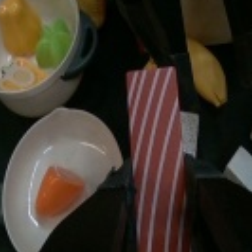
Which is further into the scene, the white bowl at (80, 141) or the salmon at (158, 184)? the white bowl
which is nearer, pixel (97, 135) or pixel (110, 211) pixel (110, 211)
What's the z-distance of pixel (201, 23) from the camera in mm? 304 millimeters
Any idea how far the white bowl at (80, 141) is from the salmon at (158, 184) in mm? 188 millimeters
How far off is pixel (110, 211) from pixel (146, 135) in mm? 37 millimeters
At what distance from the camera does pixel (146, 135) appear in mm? 126 millimeters
